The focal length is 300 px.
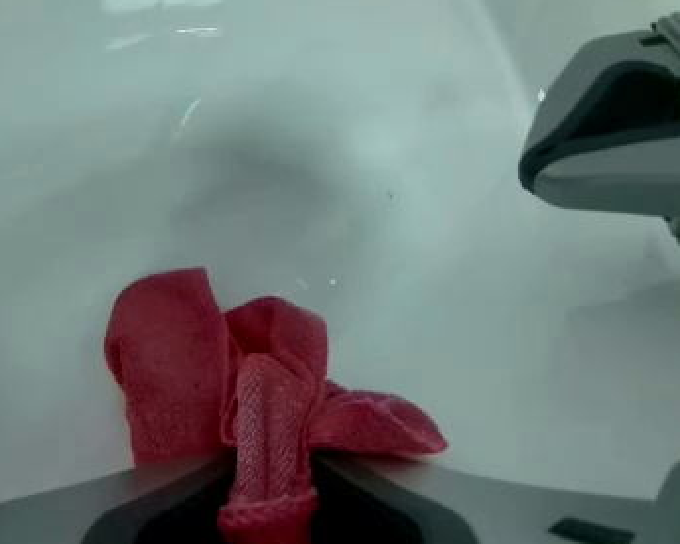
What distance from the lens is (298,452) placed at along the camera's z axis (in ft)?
0.264

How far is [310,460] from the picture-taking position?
0.081 m

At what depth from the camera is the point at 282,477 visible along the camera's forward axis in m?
0.073

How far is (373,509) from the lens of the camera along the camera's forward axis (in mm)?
62

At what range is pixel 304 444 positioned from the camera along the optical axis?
0.270 feet
